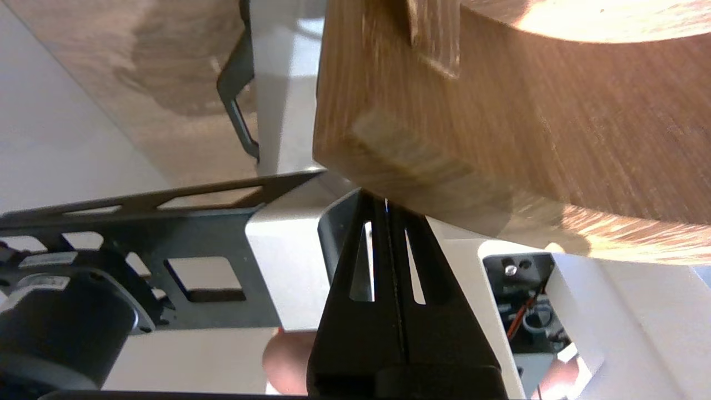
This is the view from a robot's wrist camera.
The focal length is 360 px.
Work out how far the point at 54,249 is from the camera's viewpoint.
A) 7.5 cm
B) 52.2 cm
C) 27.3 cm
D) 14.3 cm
C) 27.3 cm
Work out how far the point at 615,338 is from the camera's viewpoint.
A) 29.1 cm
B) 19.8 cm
B) 19.8 cm
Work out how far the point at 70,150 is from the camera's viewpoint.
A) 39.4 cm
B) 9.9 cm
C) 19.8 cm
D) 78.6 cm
D) 78.6 cm
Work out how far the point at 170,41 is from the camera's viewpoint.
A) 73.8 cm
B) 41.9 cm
A) 73.8 cm
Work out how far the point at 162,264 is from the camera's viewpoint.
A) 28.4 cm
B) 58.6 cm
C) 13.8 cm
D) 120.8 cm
A) 28.4 cm
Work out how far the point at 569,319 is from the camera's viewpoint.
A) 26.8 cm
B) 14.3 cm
A) 26.8 cm
